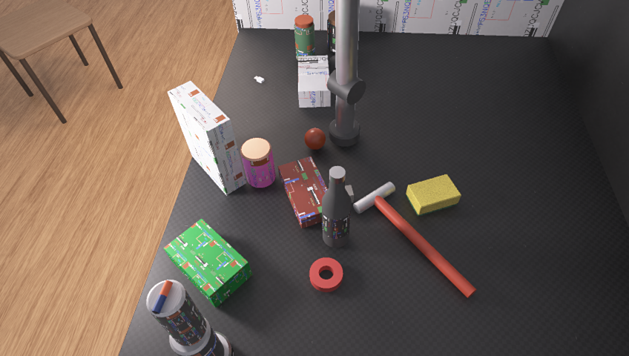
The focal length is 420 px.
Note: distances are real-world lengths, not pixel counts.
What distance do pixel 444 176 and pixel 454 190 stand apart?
4.7cm

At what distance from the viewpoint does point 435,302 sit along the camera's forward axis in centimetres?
85.3

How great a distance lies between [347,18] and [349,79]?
0.156 m

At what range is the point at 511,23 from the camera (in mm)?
1390

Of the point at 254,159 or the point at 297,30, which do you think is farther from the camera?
the point at 297,30

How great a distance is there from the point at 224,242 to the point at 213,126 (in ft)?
0.807

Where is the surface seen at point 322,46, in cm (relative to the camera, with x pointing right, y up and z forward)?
(2.6, 44.6, 141.7)

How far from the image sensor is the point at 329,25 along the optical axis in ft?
4.343

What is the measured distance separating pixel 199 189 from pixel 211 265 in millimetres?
260

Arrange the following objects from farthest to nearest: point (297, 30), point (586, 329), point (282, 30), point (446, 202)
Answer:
point (282, 30) > point (297, 30) > point (446, 202) > point (586, 329)

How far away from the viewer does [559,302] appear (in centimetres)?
84.5

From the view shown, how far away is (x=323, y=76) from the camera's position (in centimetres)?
121.9

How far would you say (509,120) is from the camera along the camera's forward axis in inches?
46.15

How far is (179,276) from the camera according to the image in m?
0.905

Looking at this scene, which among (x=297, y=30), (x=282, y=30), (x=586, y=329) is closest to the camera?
(x=586, y=329)

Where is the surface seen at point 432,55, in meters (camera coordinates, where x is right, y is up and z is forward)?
(0.386, 0.398, 1.367)

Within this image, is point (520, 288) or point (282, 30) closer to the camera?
point (520, 288)

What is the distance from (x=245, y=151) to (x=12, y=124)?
2125mm

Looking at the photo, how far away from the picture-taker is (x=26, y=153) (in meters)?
2.250

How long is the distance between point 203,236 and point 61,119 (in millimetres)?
1938

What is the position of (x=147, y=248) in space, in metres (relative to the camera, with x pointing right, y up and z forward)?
(-0.742, -0.312, 1.866)

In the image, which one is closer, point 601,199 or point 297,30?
point 601,199

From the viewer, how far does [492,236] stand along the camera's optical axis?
94.3 cm
